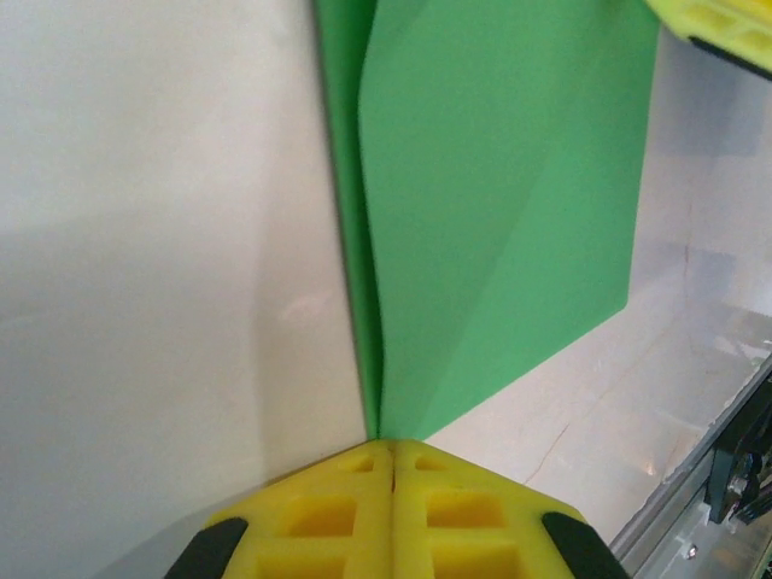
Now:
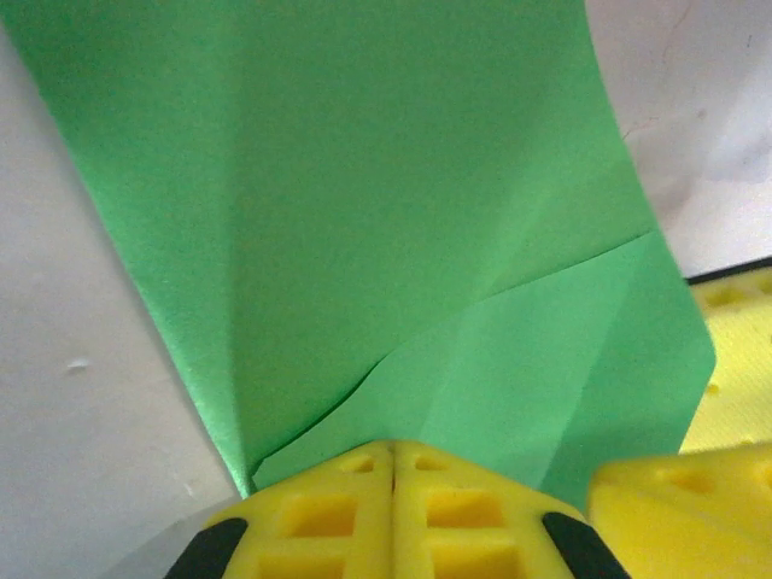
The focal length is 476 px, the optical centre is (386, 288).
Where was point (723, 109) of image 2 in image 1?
out of view
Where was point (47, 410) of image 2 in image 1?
out of view
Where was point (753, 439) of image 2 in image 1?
out of view
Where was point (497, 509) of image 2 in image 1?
on the gripper
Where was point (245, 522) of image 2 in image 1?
on the gripper
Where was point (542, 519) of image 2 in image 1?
on the gripper
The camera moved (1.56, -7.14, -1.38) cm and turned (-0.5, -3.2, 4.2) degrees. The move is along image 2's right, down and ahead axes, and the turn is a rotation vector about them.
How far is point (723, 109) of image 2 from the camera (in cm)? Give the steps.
Match in image 1: out of view, so can't triangulate
Depth by eye ≈ 15.2 cm
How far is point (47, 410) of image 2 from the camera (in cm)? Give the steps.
Match in image 1: out of view, so can't triangulate
Depth by eye ≈ 5.8 cm
